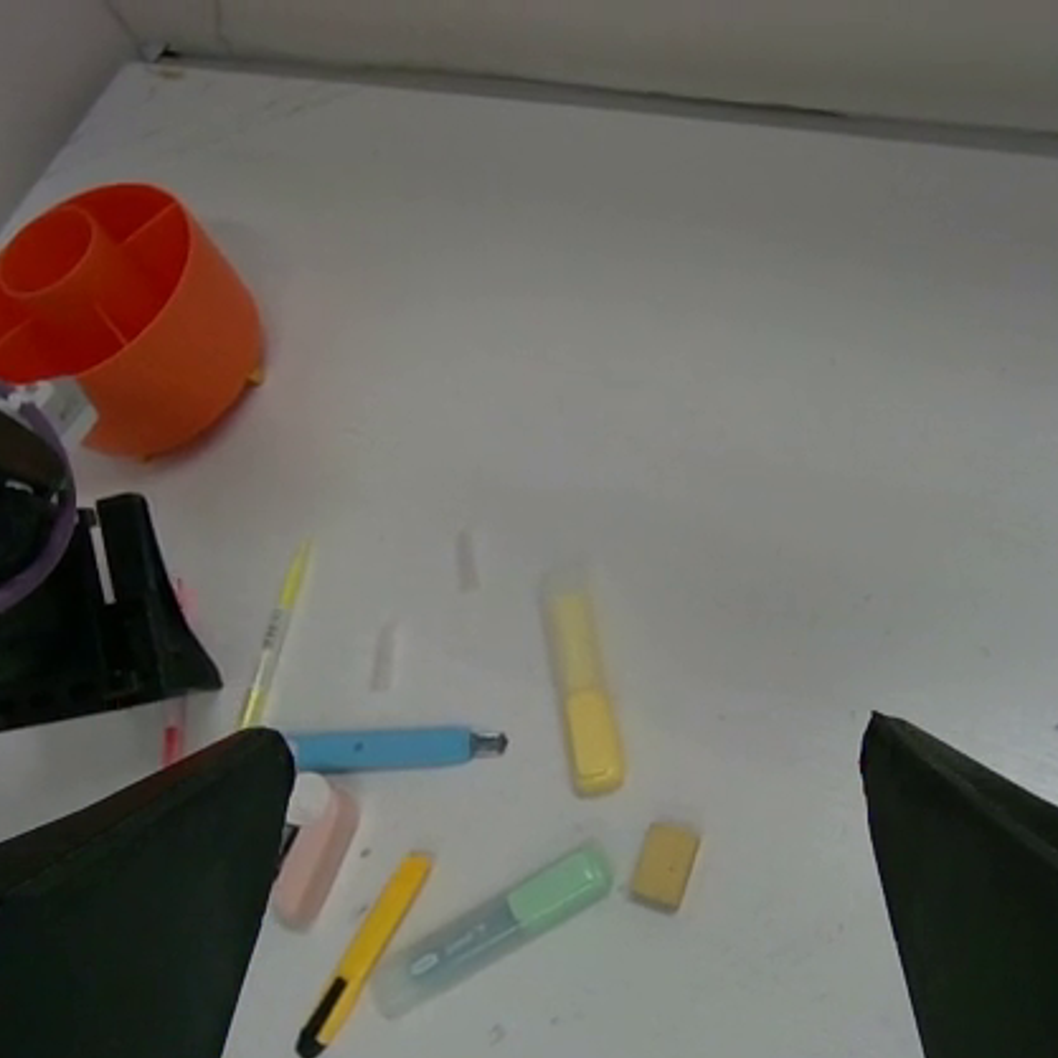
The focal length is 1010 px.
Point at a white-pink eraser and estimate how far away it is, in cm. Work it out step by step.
Position in the image: (318, 848)
Endpoints: (285, 922), (344, 793)
Apparent size = √((344 - 285)² + (922 - 793)²) = 142 px
Physical size ≈ 6.4 cm
Depth = focal length · physical size / apparent size = 1010 · 6.4 / 142 = 45.5 cm
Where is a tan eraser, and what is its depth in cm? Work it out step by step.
Position in the image: (668, 851)
Endpoints: (652, 903), (677, 826)
Apparent size = √((677 - 652)² + (903 - 826)²) = 81 px
Physical size ≈ 3.5 cm
Depth = focal length · physical size / apparent size = 1010 · 3.5 / 81 = 43.6 cm
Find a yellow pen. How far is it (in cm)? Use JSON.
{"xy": [409, 876], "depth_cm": 46.7}
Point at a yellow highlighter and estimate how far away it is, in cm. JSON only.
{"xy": [572, 633], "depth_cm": 50.0}
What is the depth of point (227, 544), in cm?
58.4
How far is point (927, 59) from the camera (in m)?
0.57
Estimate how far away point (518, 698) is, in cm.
50.0
